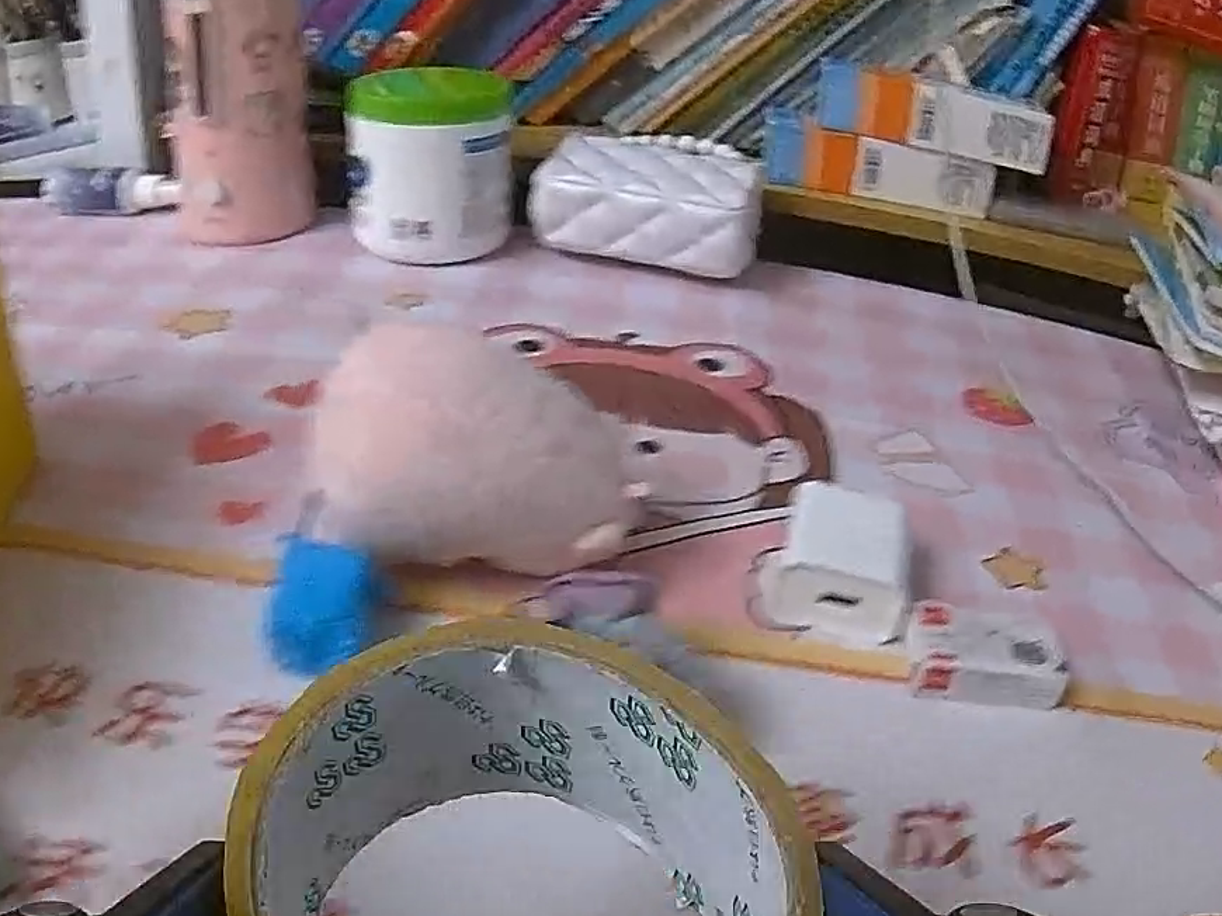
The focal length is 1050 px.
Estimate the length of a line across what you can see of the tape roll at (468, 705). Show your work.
Physical span ≈ 7.0 cm
Edge pixels: (225, 882), (818, 882)
Span in pixels = 818 - 225 = 593 px
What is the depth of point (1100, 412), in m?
0.483
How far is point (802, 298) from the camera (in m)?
0.558
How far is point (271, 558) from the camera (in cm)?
36.5
